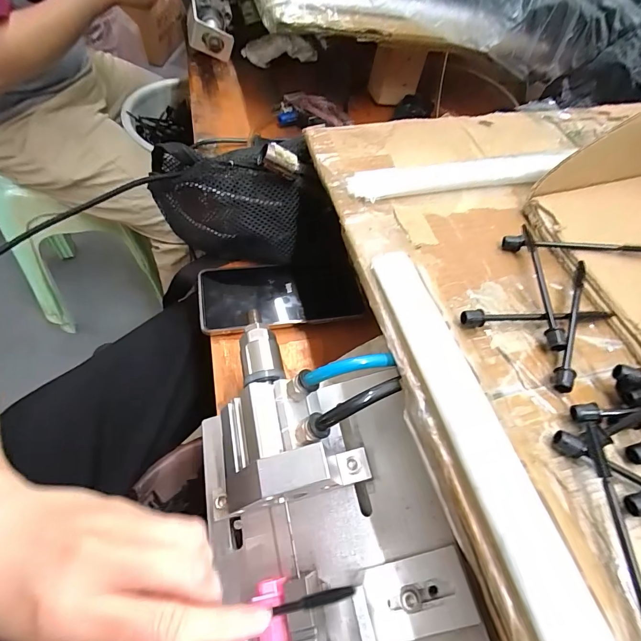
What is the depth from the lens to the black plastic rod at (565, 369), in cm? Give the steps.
Edges: (577, 262), (564, 393)
Actual span across the view ≈ 8.2 cm
Span in the image = √((577 - 564)² + (393 - 262)²) = 132 px
Focal length ≈ 370 px
Distance from the camera = focal length × actual span / span in the image = 370 × 8.2 / 132 = 23.0 cm
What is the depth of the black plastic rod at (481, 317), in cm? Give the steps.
Edges: (460, 318), (609, 318)
Actual span across the view ≈ 9.3 cm
Span in the image = 609 - 460 = 149 px
Distance from the camera = focal length × actual span / span in the image = 370 × 9.3 / 149 = 23.1 cm
